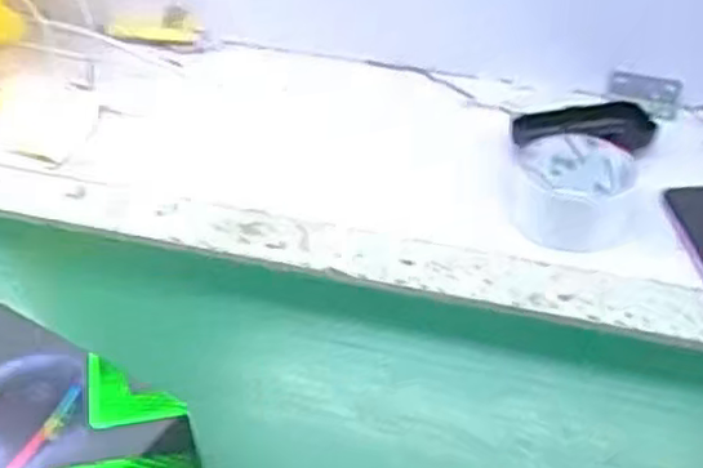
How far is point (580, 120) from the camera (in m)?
0.671
